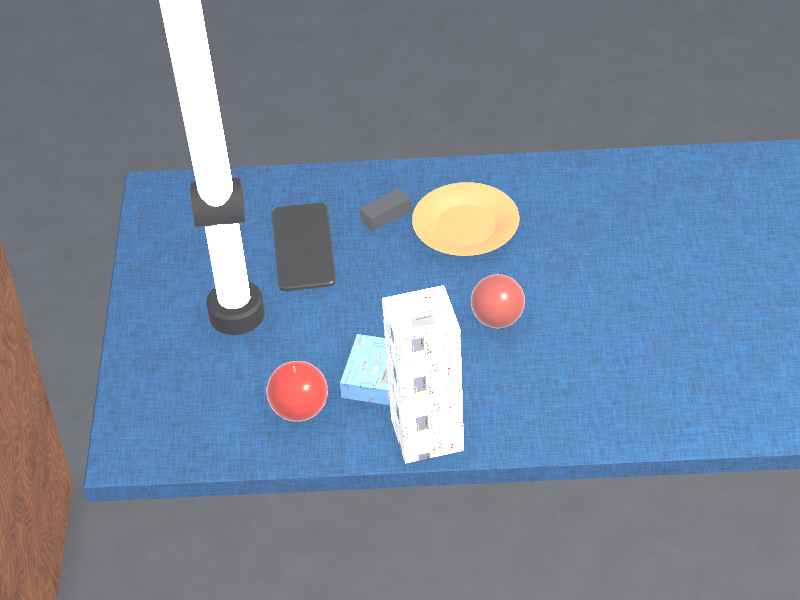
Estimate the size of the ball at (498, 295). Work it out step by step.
Actual span ≈ 6.5 cm
Endpoints: (498, 274), (498, 327)
Span in pixels = 327 - 274 = 53 px
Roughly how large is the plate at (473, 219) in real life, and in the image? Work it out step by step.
Actual span ≈ 13.9 cm
Endpoints: (412, 219), (518, 219)
Span in pixels = 518 - 412 = 106 px
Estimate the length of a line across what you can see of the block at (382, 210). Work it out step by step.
Actual span ≈ 7.1 cm
Endpoints: (362, 222), (408, 197)
Span in pixels = sqrt((408 - 362)^2 + (222 - 197)^2) = 52 px
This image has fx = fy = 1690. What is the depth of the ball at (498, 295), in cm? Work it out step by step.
Depth = focal length * actual span / span in pixels = 1690 * 6.5 / 53 = 207.3 cm
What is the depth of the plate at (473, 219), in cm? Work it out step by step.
Depth = focal length * actual span / span in pixels = 1690 * 13.9 / 106 = 221.6 cm
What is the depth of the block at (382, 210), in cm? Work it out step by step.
Depth = focal length * actual span / span in pixels = 1690 * 7.1 / 52 = 230.8 cm
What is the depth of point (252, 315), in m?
2.094
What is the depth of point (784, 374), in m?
2.024
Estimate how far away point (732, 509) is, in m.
2.744
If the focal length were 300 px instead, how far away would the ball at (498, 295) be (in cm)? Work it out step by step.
Depth = focal length * actual span / span in pixels = 300 * 6.5 / 53 = 36.8 cm
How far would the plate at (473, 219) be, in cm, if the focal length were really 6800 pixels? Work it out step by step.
Depth = focal length * actual span / span in pixels = 6800 * 13.9 / 106 = 891.7 cm
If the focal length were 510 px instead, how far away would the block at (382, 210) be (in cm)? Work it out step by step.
Depth = focal length * actual span / span in pixels = 510 * 7.1 / 52 = 69.6 cm
